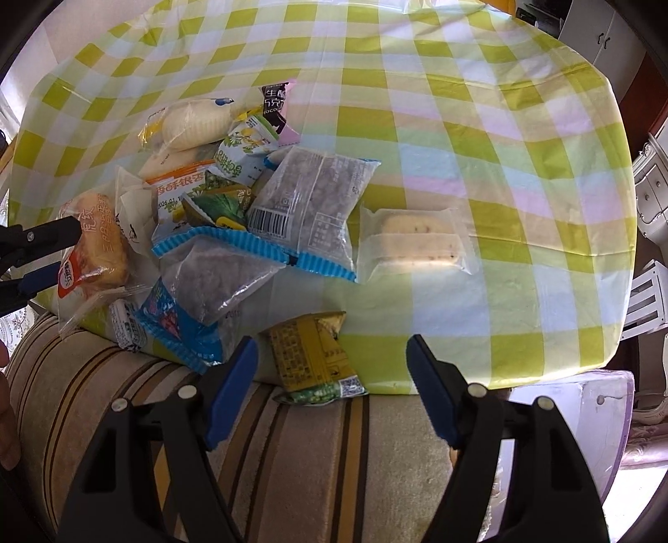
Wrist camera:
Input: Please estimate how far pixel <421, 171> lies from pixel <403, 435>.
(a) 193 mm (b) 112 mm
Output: (a) 193 mm
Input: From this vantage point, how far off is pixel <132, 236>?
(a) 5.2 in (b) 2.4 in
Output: (a) 5.2 in
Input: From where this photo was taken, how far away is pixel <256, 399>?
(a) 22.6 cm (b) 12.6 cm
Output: (b) 12.6 cm
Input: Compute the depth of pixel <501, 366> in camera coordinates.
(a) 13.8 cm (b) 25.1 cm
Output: (a) 13.8 cm
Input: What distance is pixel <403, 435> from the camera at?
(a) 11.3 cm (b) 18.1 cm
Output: (a) 11.3 cm
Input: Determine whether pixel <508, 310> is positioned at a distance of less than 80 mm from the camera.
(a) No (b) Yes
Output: (a) No
